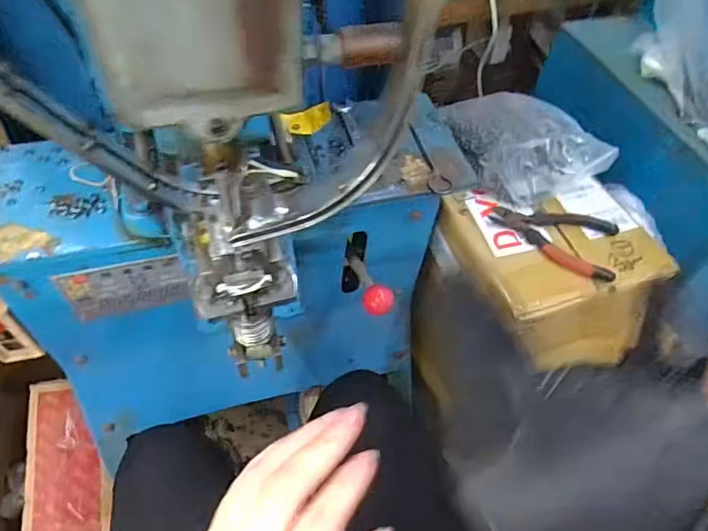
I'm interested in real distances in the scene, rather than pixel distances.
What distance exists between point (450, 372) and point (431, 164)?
263mm

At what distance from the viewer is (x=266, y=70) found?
0.23 m

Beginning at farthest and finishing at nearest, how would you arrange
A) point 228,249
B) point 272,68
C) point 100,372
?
point 100,372 → point 228,249 → point 272,68

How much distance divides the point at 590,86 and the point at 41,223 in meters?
0.77

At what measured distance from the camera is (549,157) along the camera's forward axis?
24.04 inches

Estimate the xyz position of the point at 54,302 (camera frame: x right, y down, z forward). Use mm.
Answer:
(-325, 40, 533)

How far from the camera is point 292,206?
0.34 meters

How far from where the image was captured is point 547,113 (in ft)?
2.18

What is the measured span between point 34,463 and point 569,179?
2.836 ft

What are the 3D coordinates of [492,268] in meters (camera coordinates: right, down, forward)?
(0.162, 0.004, 0.583)

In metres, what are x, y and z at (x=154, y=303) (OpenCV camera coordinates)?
(-0.235, 0.045, 0.580)

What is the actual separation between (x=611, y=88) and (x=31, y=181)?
768 millimetres

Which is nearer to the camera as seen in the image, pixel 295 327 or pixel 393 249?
pixel 393 249

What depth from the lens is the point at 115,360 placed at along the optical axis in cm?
64.4

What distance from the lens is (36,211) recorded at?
0.51 meters

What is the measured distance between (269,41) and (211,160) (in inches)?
3.53

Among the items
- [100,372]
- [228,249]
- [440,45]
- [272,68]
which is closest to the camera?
[272,68]

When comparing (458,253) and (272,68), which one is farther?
(458,253)

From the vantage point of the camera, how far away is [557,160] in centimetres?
61.1

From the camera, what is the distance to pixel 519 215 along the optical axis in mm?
609

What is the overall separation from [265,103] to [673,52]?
24.80 inches

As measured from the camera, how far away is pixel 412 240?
0.63m

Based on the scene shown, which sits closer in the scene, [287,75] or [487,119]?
[287,75]
